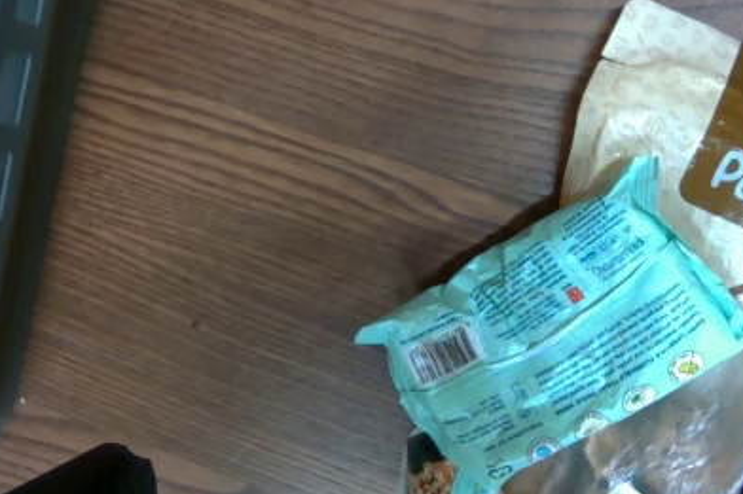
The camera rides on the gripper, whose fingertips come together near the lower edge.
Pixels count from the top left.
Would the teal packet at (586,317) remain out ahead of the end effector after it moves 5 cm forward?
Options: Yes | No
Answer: Yes
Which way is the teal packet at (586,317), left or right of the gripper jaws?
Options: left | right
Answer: right
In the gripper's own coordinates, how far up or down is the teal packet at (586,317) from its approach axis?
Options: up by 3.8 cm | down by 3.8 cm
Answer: down by 3.8 cm
